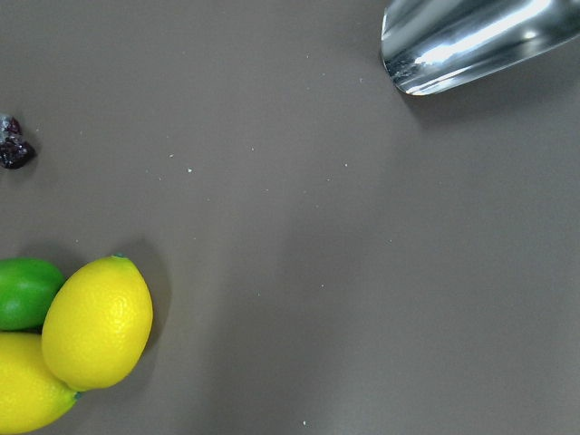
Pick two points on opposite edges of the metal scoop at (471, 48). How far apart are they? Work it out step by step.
Physical span ≈ 10.8 cm
Endpoints: (380, 48), (555, 48)
Span in pixels = 555 − 380 = 175 px
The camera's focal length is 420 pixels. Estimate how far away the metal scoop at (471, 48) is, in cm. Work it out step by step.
Depth = focal length × physical span / span in pixels = 420 × 10.8 / 175 = 25.9 cm
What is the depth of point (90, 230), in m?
0.336
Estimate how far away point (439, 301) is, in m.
0.284
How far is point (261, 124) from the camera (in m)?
0.318
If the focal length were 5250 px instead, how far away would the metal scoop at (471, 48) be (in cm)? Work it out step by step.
Depth = focal length × physical span / span in pixels = 5250 × 10.8 / 175 = 324.0 cm
